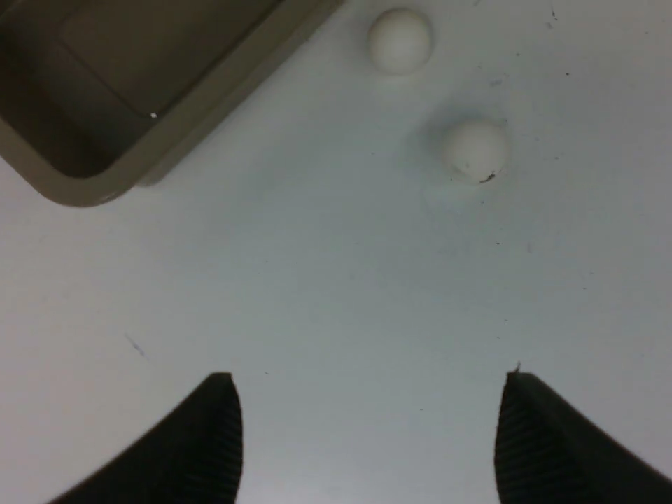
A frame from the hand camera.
Prompt: how far is it point (442,284) to point (5,95)
I need it in metres.
Response: In the real scene, point (442,284) and point (5,95) are separated by 0.277 m, point to point.

Prompt: What distance separates point (129,351) from the camera, in metres?
Response: Point (129,351) sits 0.393 m from the camera.

Prompt: Depth of point (147,172) from the viewer, in metres?
Response: In this image, the depth of point (147,172) is roughly 0.319 m.

Prompt: From the camera, how far is point (252,346), in metres?
Response: Point (252,346) sits 0.389 m from the camera.

Prompt: Which lies at a shorter distance from the camera: point (5,95) or point (360,78)?
Response: Weighing point (5,95) against point (360,78) for camera distance, the nearer is point (5,95).

Prompt: Estimate the distance from the camera to point (615,280). I need it in metres.
Response: In this image, the depth of point (615,280) is roughly 0.386 m.

